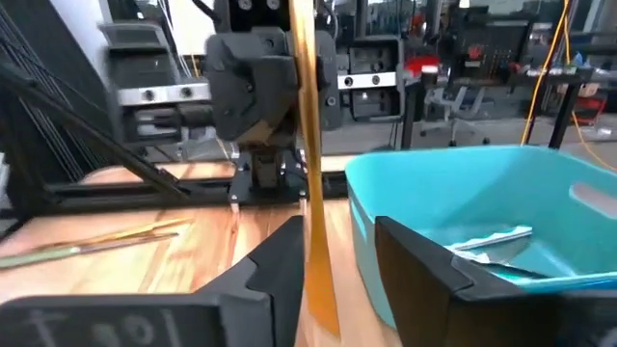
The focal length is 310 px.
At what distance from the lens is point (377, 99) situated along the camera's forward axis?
22.4cm

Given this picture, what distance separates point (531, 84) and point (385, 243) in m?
2.448

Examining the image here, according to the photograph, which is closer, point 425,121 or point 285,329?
point 285,329

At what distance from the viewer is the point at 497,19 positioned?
72.02 inches

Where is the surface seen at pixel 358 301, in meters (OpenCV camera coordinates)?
(0.046, 0.135, 0.328)

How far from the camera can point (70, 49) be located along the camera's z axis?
2512mm

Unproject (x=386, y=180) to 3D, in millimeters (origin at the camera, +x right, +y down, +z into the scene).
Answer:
(91, 10, 396)

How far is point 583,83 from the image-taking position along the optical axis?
2.268 meters

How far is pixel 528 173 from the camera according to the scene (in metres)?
0.400

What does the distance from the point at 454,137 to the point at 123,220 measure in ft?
10.471

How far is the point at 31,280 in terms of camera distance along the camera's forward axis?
35.8cm

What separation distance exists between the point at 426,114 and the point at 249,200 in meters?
3.210

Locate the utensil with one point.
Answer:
(310, 173)

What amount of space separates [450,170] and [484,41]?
186.8 cm

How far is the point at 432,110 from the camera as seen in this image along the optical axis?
332.5 cm

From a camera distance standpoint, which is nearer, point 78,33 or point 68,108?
point 68,108

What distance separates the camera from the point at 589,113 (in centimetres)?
328.8
